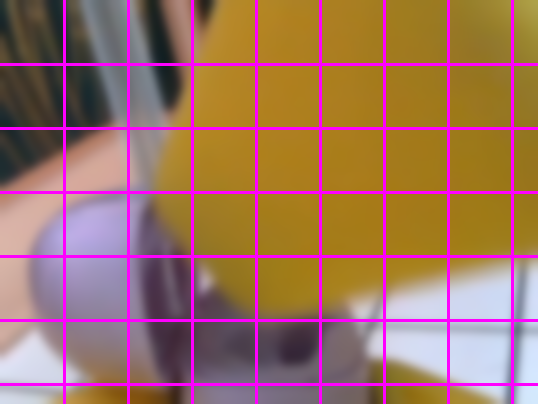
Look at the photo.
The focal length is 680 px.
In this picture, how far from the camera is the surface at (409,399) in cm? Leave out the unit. 8.2
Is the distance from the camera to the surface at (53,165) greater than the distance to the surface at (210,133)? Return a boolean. True
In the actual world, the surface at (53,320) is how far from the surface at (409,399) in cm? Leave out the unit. 4.2
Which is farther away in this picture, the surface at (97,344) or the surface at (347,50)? surface at (97,344)
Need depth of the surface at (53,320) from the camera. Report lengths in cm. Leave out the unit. 7.0
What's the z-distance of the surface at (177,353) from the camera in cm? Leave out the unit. 7.6
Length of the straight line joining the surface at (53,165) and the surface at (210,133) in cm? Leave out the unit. 67.6
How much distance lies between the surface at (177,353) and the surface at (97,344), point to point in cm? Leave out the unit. 1.0
